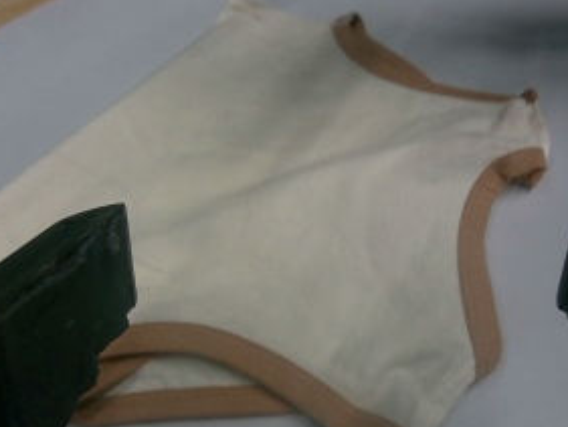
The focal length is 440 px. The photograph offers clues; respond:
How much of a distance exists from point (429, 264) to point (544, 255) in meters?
0.051

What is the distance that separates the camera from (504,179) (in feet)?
0.701

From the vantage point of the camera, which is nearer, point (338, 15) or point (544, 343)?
point (544, 343)

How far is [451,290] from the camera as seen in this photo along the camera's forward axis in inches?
7.05

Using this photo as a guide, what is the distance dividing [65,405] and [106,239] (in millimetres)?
27

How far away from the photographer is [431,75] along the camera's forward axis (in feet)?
0.902

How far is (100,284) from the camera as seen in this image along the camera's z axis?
7.6 cm

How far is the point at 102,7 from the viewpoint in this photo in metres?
0.365

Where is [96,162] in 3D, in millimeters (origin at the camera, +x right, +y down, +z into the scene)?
(-102, -28, 244)

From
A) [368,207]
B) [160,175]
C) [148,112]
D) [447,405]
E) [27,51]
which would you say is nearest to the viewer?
[447,405]

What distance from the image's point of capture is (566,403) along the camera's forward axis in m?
0.149

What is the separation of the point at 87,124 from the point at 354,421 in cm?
22.1

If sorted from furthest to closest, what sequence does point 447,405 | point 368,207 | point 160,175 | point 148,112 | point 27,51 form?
point 27,51 → point 148,112 → point 160,175 → point 368,207 → point 447,405

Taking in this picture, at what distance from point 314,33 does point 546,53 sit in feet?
0.526

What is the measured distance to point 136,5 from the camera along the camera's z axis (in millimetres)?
365

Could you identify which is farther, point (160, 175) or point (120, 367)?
point (160, 175)

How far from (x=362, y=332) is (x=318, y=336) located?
17 mm

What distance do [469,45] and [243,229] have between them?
21.2 cm

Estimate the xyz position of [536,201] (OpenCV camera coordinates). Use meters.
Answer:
(0.122, -0.006, 0.206)

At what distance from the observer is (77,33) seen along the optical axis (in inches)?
13.33

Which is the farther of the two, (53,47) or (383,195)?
(53,47)

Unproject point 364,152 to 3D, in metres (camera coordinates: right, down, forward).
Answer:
(0.044, -0.033, 0.234)

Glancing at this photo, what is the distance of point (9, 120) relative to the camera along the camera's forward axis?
0.900 ft
